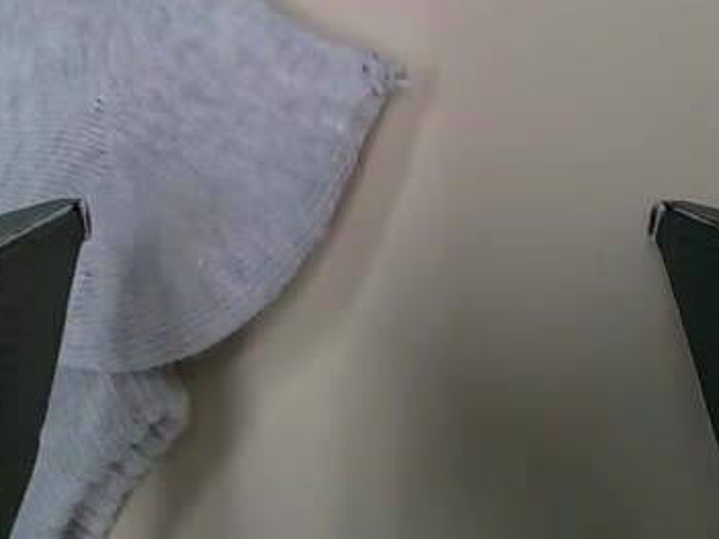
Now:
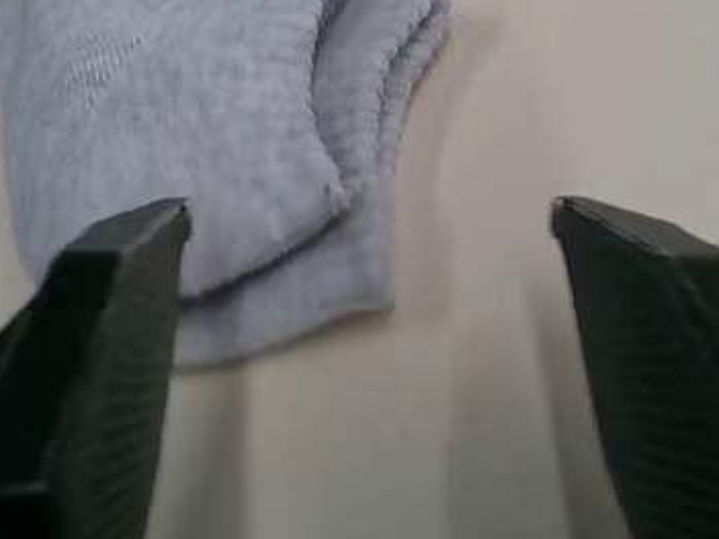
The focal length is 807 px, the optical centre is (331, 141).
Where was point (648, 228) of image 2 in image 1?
on the gripper
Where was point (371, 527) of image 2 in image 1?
out of view
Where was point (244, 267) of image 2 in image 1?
moved
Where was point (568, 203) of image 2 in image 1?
on the gripper
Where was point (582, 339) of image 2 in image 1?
on the gripper
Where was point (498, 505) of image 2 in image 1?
out of view
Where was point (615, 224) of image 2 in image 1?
on the gripper
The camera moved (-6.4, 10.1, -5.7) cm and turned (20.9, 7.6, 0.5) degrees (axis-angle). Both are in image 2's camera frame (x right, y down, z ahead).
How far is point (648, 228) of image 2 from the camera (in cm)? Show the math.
In image 1: it moves with the camera, so can't triangulate
Depth ≈ 9.4 cm
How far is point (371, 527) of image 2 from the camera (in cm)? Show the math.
In image 1: out of view, so can't triangulate
Depth ≈ 10.9 cm
